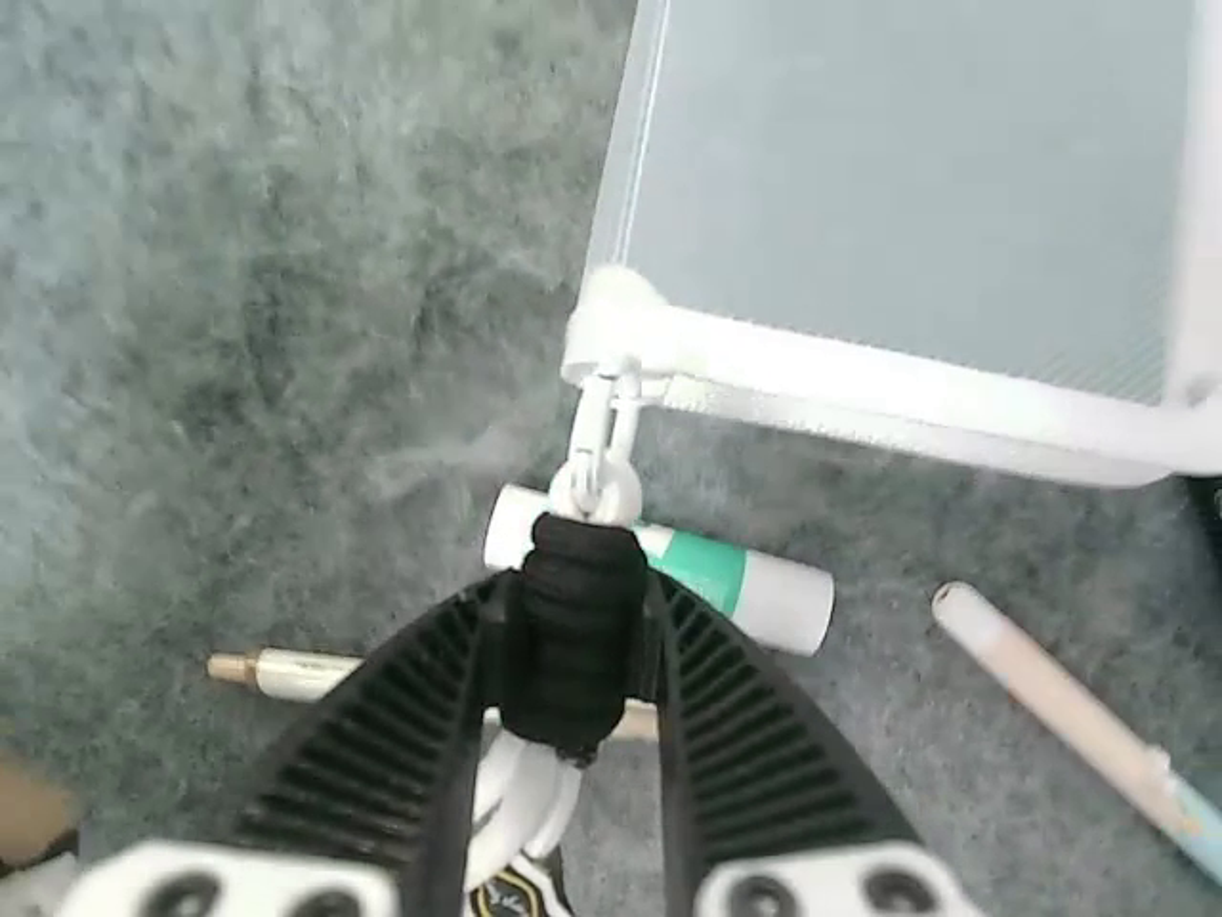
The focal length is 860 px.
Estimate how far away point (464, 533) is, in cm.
21.6
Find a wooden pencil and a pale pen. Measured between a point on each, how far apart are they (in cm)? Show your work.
Wooden pencil: at (285, 673), depth ≈ 21.4 cm
Pale pen: at (1068, 713), depth ≈ 20.8 cm
Gap across the image ≈ 19.1 cm
Depth gap = 21.4 - 20.8 = 0.6 cm
Total distance = √(gap across the image² + depth gap²) = √(19.1² + 0.6²) = 19.1 cm
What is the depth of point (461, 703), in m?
0.105
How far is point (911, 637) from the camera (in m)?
0.216
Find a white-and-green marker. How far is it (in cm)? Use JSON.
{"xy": [709, 572], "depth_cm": 20.0}
